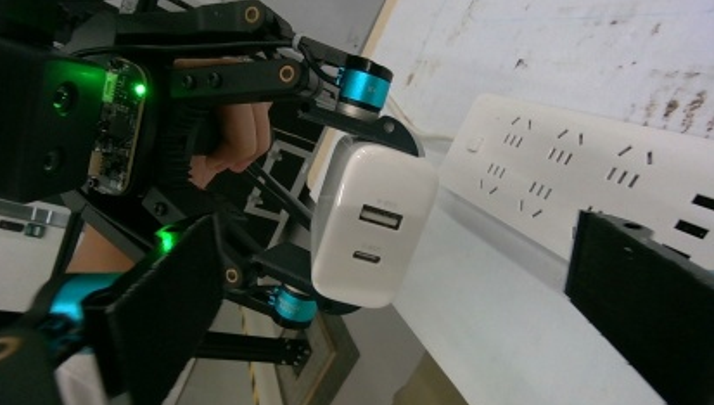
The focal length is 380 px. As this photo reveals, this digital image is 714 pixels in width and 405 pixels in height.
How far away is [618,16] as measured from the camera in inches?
10.68

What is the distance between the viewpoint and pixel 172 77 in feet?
0.43

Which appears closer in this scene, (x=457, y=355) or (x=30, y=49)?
(x=30, y=49)

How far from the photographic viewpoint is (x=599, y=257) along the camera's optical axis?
0.09 m

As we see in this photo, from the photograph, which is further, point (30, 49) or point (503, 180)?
point (503, 180)

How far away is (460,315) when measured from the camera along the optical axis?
1.018 ft

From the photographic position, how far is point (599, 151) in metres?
0.23

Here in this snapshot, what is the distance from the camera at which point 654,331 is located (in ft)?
0.24

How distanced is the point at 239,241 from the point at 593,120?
224 mm

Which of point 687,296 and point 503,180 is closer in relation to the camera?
point 687,296

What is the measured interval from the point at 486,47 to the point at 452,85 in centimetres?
4.9

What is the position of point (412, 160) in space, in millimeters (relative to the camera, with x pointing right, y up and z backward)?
(16, 12, -107)

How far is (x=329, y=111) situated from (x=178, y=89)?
0.06m

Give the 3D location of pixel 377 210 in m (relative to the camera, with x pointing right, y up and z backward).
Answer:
(0.006, -0.002, -0.108)

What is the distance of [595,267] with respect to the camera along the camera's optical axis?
89 millimetres

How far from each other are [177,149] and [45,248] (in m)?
3.24

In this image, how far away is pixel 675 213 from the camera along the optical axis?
186mm

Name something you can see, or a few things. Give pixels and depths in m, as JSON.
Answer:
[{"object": "charger", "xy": [377, 227], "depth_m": 0.109}, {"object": "power strip", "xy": [595, 170], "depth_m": 0.225}]
